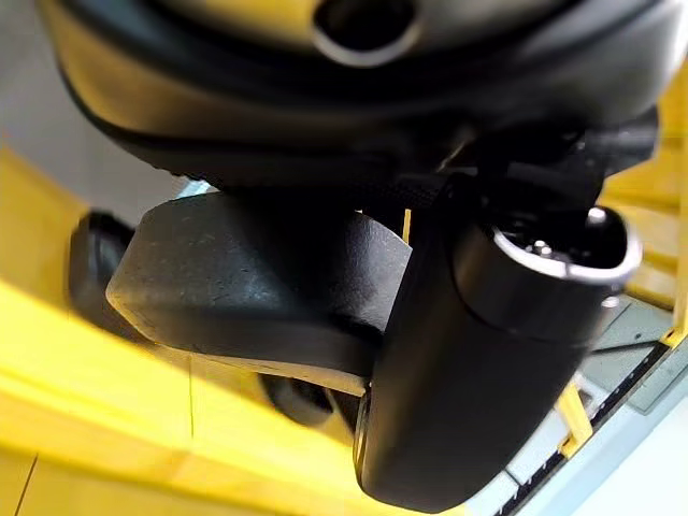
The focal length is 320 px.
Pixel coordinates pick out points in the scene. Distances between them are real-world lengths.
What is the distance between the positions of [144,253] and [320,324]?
0.062 m

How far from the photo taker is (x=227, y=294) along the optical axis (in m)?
0.086

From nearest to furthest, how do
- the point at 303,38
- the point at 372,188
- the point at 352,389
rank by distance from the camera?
the point at 303,38 < the point at 372,188 < the point at 352,389

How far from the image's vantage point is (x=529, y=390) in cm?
6.6

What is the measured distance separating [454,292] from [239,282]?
0.186ft

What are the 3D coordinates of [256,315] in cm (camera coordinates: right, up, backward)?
(-2.6, -1.1, -8.4)

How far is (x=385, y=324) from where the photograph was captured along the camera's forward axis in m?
0.087

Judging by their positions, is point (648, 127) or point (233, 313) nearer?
point (648, 127)

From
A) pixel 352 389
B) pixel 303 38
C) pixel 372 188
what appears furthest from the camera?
pixel 352 389

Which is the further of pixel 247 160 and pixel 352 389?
pixel 352 389

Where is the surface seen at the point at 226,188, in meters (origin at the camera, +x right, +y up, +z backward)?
(-0.037, 0.023, -0.092)

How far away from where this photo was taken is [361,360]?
0.089m

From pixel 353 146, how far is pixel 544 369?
5.4 centimetres

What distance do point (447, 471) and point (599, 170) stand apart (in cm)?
7.6

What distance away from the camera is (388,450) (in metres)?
0.086

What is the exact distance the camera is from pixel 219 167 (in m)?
0.063

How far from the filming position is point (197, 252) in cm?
9.3

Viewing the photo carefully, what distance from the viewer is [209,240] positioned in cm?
9.4

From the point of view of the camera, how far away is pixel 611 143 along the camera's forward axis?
5.1cm

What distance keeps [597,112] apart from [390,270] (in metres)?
0.060

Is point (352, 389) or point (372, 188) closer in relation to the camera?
point (372, 188)

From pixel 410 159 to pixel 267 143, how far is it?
0.025m

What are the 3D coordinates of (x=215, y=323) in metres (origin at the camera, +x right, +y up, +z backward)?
(-0.039, -0.014, -0.088)
